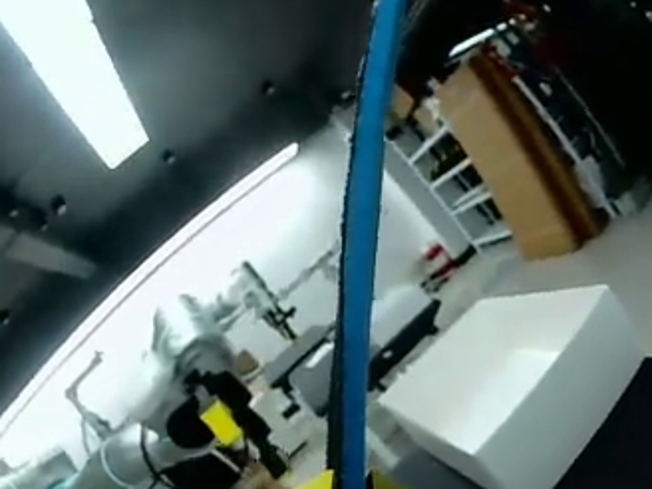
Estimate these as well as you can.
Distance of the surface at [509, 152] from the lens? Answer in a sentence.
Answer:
Measured from the camera, the surface at [509, 152] is 3.12m away.
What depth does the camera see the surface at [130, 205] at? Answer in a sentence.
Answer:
The surface at [130, 205] appears at a camera distance of 4.88m.
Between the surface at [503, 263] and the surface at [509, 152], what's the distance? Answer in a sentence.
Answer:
The surface at [503, 263] and the surface at [509, 152] sit about 1.34m from each other.
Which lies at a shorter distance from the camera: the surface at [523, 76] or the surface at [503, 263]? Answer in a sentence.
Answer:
Looking at the surface at [523, 76] and the surface at [503, 263], the camera sits closer to the surface at [523, 76].
